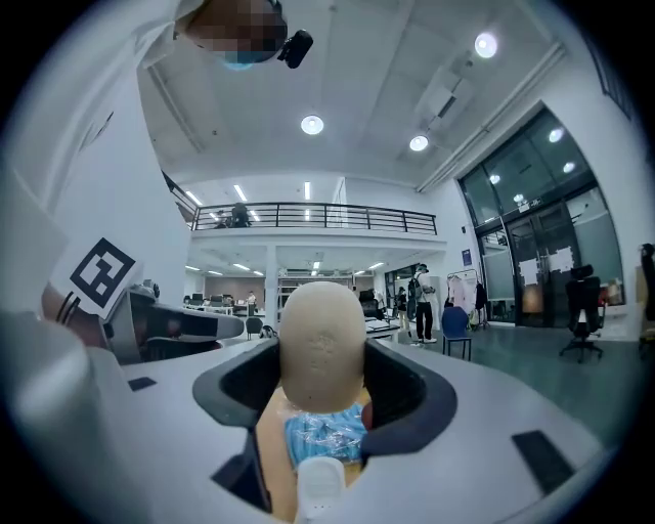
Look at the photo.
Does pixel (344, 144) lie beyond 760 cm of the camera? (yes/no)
No
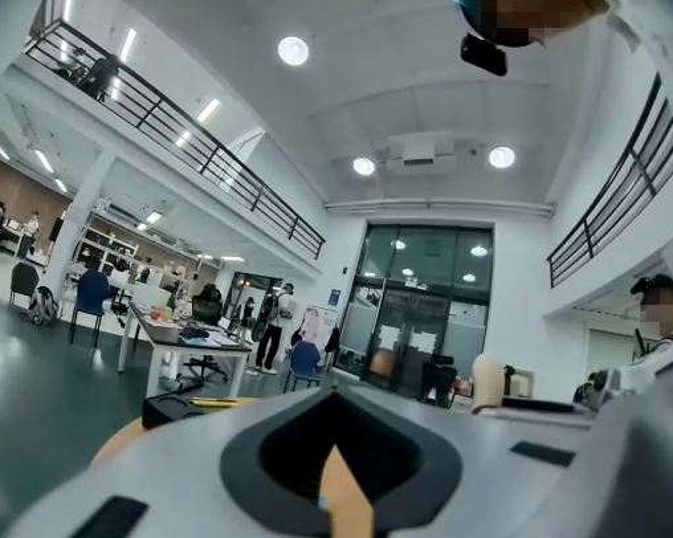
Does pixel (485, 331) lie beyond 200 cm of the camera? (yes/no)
Yes
